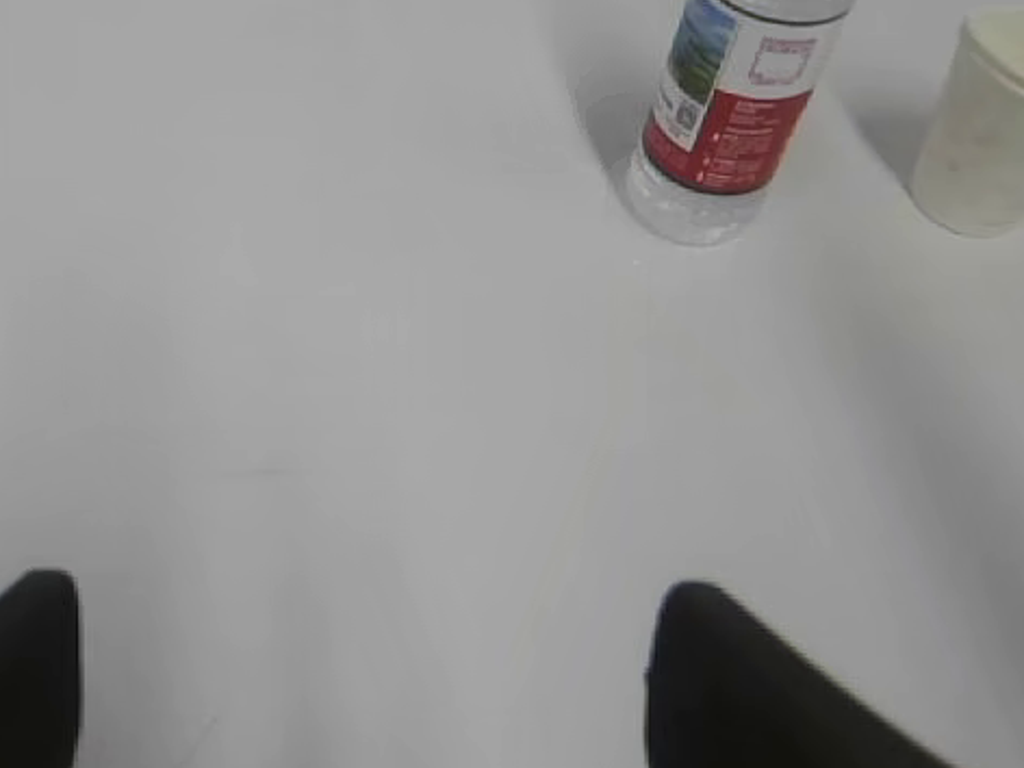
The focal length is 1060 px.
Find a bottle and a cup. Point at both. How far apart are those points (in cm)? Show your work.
Bottle: pixel (736, 90), depth: about 42.4 cm
Cup: pixel (996, 122), depth: about 45.5 cm
Difference across the image: about 12.1 cm
Depth difference = 45.5 - 42.4 = 3.1 cm
Straight-line distance = sqrt(difference across the image^2 + depth difference^2) = sqrt(12.1^2 + 3.1^2) = 12.5 cm
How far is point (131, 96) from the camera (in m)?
0.54
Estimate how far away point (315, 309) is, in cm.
45.2
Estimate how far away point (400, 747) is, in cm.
33.3
